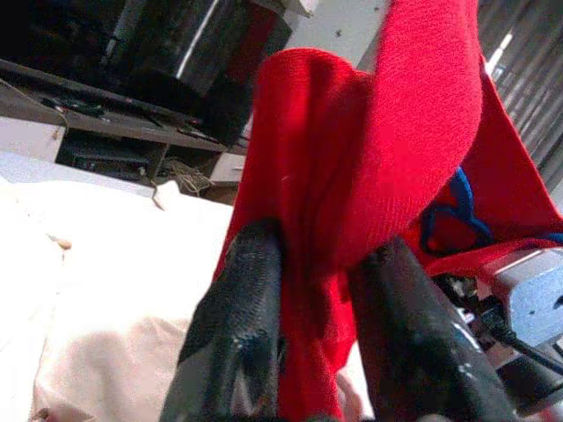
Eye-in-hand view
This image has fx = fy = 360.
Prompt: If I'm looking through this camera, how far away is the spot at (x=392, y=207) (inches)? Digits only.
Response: 2.7

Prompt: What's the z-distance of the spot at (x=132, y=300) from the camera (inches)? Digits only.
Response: 12.6

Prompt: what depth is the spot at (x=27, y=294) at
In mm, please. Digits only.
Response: 262

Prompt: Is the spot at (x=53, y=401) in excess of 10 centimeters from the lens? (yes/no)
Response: yes

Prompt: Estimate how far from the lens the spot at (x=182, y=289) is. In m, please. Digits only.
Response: 0.382

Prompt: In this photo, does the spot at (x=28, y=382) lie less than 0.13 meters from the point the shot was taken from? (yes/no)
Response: no

